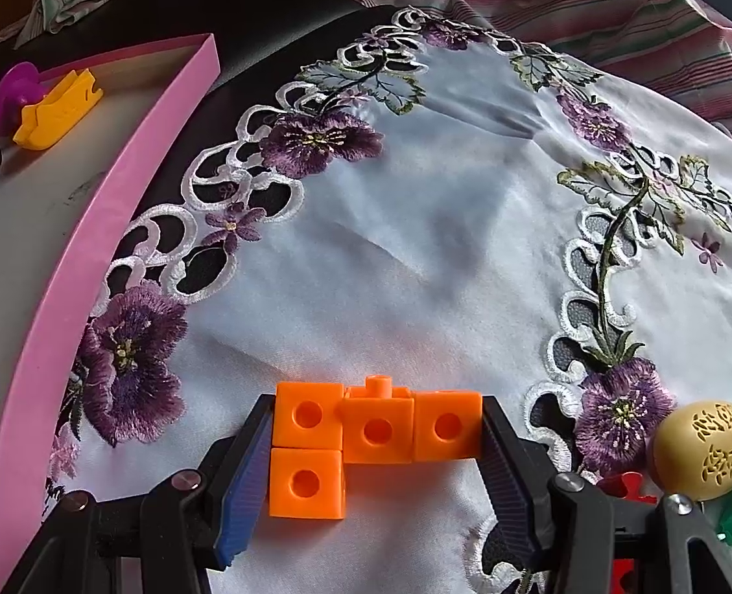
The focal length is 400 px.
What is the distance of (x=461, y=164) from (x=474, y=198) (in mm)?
23

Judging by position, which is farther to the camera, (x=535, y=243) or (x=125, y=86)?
(x=125, y=86)

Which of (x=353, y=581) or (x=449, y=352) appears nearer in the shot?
(x=353, y=581)

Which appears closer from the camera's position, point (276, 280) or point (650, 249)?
point (276, 280)

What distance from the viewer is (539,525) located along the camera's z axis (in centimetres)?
6.4

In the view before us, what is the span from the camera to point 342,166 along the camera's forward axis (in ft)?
0.58

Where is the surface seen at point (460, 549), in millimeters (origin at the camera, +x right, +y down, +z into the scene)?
(29, 79, 103)

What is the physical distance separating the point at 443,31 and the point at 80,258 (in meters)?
0.31

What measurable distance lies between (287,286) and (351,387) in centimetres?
4.7

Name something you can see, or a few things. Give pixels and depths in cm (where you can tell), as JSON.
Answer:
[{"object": "embroidered cloth", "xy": [450, 233], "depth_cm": 16.5}, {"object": "tan carved egg", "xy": [707, 447]}]

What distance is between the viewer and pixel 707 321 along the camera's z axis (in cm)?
15.7

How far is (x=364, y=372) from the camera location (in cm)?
13.1

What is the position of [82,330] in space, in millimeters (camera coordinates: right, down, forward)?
(-105, 12, 120)

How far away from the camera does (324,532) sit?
0.339ft

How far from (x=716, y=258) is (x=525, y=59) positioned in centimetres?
21.0

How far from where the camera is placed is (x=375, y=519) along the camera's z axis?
0.11 metres

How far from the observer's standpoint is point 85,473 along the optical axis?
0.326 feet

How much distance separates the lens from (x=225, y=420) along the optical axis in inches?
4.61
